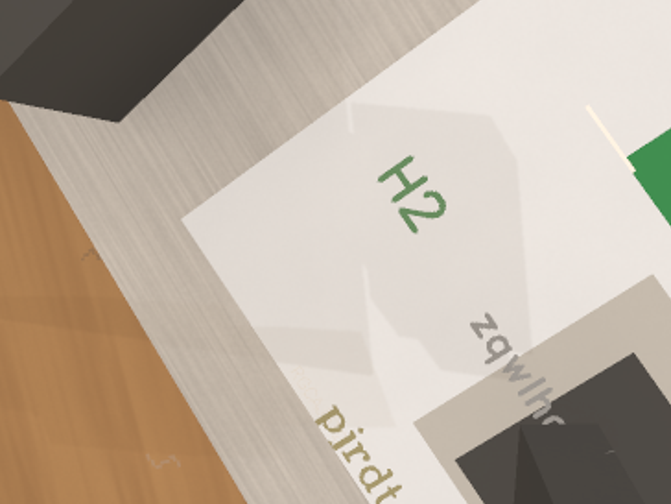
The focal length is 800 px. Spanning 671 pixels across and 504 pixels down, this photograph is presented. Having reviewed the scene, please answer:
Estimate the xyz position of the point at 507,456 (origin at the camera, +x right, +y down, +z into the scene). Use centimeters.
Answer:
(3.4, 4.1, 16.2)

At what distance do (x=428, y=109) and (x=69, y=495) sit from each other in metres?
0.117

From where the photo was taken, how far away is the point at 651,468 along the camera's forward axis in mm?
158

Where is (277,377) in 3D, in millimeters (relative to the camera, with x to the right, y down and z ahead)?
(-12, 27, 169)

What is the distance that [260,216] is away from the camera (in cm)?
16.7

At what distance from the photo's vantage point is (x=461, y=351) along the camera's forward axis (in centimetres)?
16.2

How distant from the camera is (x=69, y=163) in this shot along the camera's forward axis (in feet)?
0.568

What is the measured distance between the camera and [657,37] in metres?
0.152

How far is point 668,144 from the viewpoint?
0.502 feet

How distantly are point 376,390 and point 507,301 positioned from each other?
0.032 metres

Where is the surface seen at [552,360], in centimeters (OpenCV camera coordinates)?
(4.3, 2.1, 15.9)

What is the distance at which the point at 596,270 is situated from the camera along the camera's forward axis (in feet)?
0.514

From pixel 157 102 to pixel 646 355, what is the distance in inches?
4.39

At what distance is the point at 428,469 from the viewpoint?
0.165 metres

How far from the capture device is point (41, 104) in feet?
0.451
